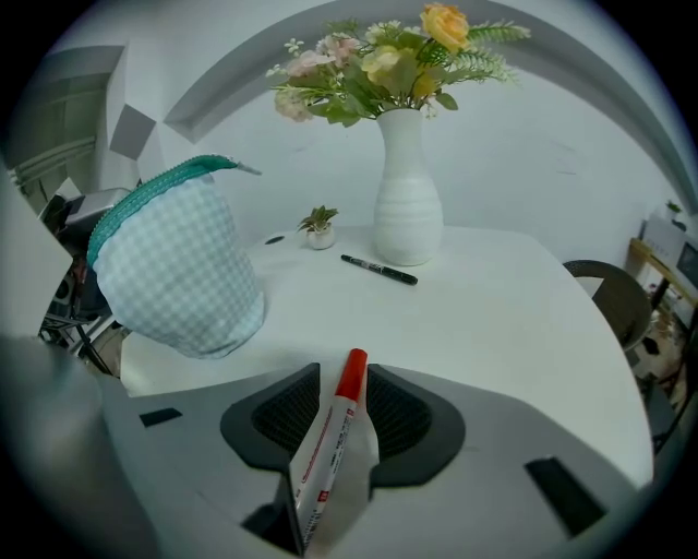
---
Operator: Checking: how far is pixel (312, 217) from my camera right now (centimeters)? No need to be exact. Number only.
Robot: 31
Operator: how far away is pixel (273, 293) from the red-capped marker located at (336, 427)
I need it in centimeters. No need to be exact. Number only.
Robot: 20
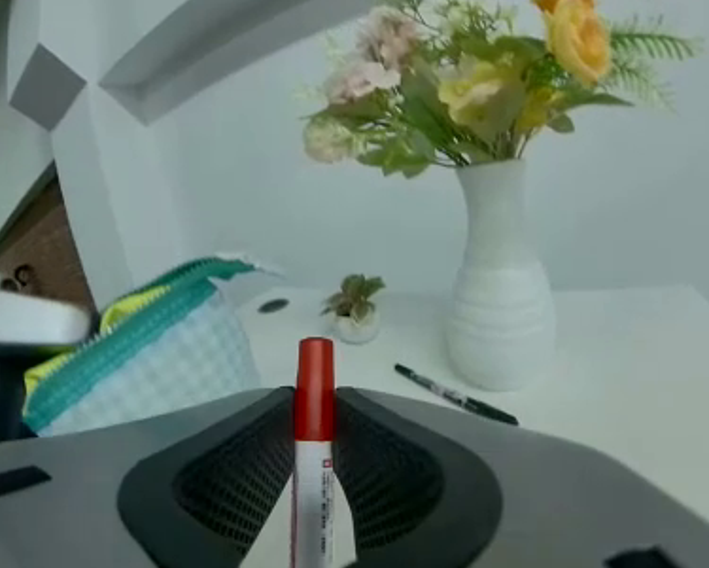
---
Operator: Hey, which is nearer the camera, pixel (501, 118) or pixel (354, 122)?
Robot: pixel (501, 118)
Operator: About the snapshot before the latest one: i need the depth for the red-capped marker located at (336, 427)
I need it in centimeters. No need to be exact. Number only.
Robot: 8
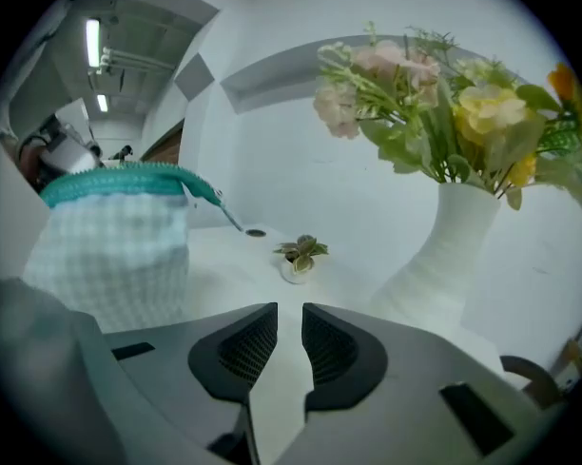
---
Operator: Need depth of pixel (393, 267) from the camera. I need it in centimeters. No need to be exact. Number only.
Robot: 42
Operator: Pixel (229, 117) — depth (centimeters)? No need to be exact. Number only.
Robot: 63
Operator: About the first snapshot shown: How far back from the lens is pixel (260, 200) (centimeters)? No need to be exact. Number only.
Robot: 62
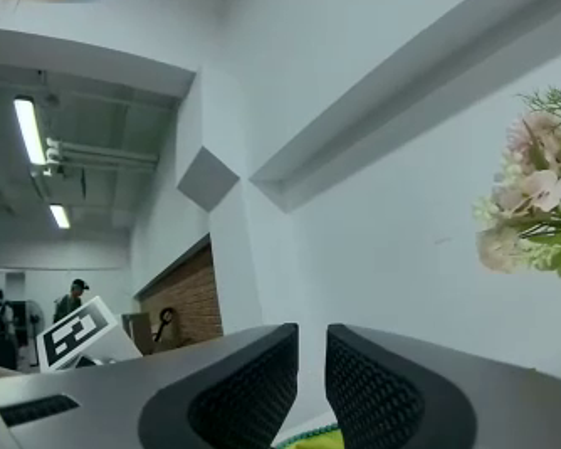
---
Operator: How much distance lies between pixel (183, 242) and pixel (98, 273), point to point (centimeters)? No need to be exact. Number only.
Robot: 346
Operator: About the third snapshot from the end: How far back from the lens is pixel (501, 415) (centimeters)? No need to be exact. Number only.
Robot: 22
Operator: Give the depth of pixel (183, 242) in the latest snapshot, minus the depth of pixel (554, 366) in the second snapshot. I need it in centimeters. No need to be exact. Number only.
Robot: 147
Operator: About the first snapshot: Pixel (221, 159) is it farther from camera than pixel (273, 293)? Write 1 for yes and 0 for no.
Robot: 0
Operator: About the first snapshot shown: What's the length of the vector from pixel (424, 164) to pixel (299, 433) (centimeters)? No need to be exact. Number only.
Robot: 28
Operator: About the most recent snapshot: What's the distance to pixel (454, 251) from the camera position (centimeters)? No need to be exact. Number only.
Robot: 51
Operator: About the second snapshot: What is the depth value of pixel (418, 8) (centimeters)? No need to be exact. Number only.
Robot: 16
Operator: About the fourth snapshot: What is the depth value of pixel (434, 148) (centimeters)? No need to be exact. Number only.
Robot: 54
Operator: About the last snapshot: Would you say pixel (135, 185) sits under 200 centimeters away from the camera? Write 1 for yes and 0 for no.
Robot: 0
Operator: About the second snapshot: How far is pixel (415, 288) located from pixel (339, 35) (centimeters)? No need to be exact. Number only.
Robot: 59
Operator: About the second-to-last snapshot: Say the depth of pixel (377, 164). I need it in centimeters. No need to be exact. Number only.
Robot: 39
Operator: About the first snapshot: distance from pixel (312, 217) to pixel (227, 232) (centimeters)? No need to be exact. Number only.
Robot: 21
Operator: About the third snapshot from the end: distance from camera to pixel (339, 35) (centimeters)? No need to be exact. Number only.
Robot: 47
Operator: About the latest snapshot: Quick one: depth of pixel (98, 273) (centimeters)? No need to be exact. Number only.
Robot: 400
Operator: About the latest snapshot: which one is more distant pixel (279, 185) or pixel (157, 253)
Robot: pixel (157, 253)
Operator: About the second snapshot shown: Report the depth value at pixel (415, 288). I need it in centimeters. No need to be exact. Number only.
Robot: 67
